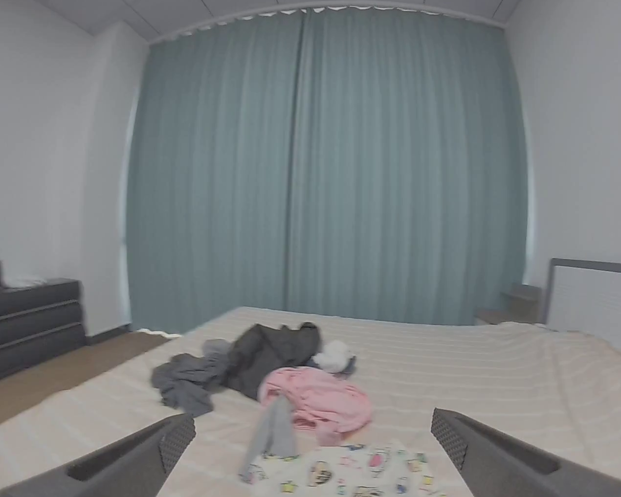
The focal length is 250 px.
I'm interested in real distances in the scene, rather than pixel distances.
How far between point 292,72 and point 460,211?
1.599 m

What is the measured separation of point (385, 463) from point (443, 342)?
88.9 cm

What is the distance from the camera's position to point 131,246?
6.497 feet

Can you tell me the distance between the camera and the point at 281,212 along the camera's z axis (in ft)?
5.863

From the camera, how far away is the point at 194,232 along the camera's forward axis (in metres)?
1.886

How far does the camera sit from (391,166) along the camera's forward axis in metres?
1.680

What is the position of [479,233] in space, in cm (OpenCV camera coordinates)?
(119.1, -14.4, 160.0)

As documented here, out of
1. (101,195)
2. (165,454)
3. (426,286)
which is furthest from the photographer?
(101,195)

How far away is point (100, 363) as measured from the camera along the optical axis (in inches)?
52.50

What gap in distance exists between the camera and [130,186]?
199.4cm

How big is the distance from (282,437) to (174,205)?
1.968m

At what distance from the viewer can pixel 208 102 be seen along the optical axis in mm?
1886

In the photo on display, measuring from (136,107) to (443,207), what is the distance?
2.789m

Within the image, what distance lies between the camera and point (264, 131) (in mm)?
1810

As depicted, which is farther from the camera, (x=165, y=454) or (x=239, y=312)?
(x=239, y=312)

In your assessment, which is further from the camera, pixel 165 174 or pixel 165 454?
pixel 165 174

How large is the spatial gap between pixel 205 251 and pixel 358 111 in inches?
59.83

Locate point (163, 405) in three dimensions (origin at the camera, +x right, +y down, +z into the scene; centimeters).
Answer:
(-36.3, 36.8, 48.5)

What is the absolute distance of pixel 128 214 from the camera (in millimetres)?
1992

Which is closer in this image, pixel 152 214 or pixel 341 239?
pixel 341 239

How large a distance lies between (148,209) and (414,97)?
7.399 ft

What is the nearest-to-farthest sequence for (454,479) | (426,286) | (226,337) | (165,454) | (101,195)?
(165,454), (454,479), (226,337), (426,286), (101,195)

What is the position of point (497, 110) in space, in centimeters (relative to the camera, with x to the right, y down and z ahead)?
(139.6, -110.5, 157.4)
